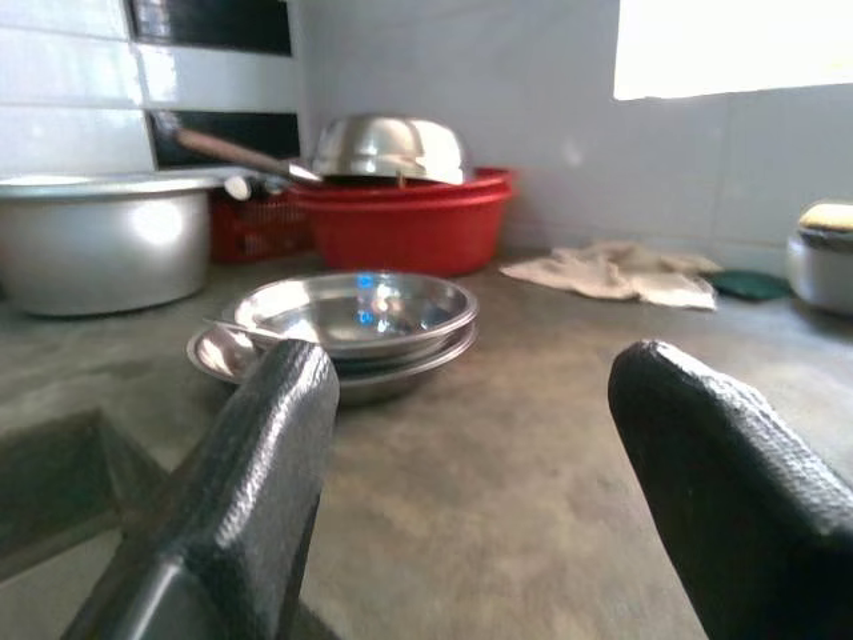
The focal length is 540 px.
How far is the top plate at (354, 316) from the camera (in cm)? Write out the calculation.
Physical size: about 17.0 cm
Edge pixels: (223, 316), (475, 316)
Size in pixels = 475 - 223 = 252 px
Distance from the camera = focal length * physical size / size in pixels = 540 * 17.0 / 252 = 36.4 cm
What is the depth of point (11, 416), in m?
0.323
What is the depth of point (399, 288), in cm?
39.9
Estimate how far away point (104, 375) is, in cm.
38.0
